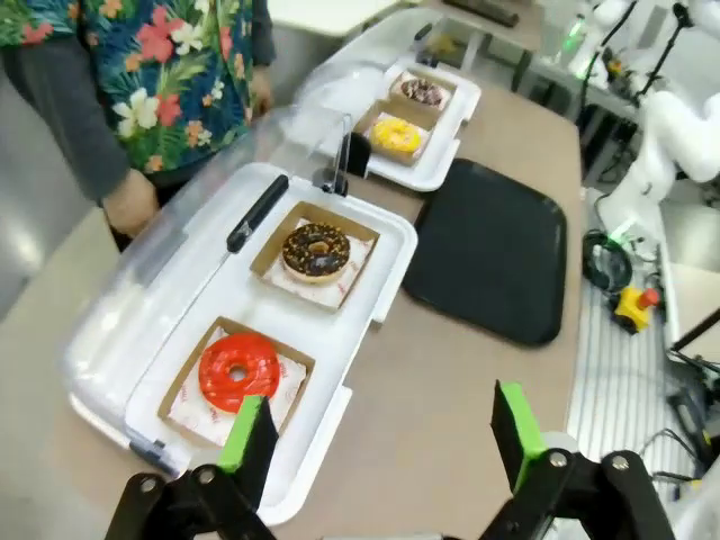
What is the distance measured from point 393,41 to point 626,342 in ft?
2.517

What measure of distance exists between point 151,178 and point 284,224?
259 millimetres

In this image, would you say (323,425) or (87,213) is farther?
(87,213)

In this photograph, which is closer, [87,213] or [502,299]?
[502,299]

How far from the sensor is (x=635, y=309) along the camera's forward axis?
28.84 inches

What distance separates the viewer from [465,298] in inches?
22.66

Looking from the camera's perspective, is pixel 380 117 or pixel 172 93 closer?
pixel 172 93

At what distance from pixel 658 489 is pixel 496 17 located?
5.411 feet

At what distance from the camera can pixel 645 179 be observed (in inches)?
31.11

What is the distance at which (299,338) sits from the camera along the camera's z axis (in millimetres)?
496

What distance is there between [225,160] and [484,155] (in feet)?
1.823

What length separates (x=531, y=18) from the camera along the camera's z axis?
5.093ft

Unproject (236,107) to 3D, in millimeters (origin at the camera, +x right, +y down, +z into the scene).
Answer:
(-217, -298, 659)

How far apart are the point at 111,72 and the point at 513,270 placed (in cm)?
67.1

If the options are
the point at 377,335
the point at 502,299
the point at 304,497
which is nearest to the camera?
the point at 304,497

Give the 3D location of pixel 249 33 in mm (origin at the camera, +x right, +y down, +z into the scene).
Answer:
(-198, -434, 622)

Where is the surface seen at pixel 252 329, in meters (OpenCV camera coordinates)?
(-0.126, 0.062, 0.465)

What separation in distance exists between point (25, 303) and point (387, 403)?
1.831 meters

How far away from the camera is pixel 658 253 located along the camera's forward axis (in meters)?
0.893

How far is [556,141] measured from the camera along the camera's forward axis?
2.888ft

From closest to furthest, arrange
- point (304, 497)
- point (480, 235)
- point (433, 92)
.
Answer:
point (304, 497) → point (480, 235) → point (433, 92)

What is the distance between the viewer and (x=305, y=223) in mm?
589

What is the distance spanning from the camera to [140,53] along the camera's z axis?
446mm
